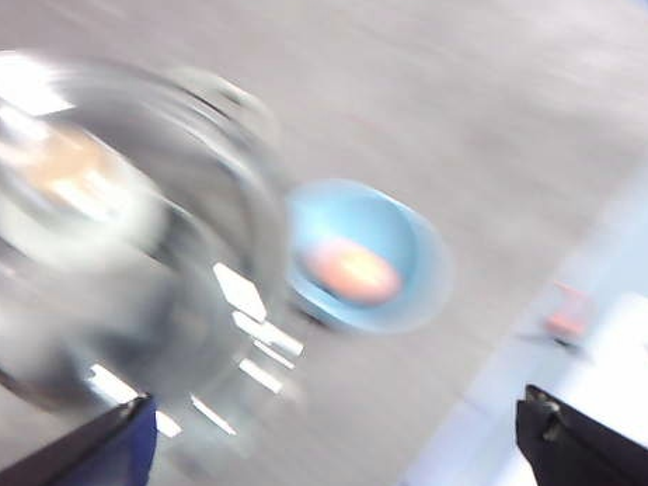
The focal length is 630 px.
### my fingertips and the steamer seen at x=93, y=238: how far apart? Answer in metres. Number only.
0.209

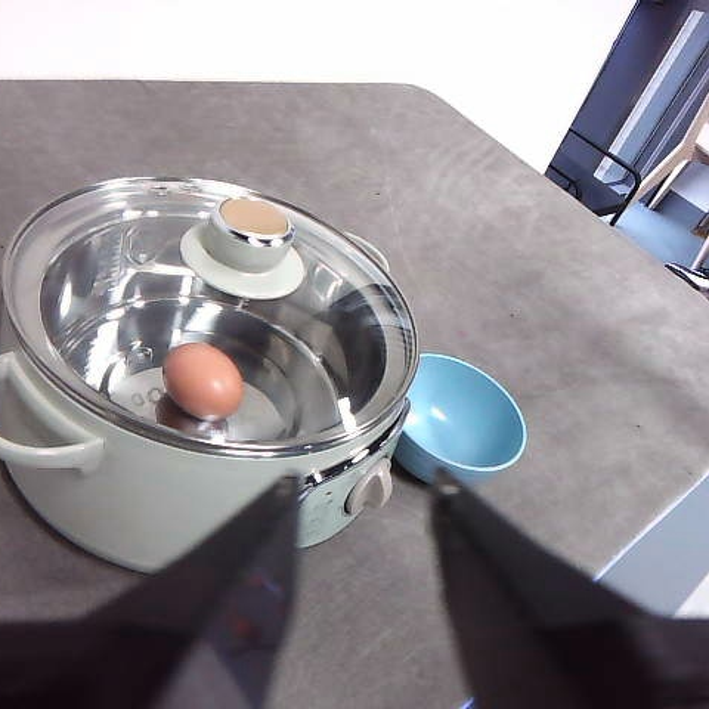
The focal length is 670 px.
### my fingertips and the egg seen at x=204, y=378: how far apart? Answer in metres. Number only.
0.307

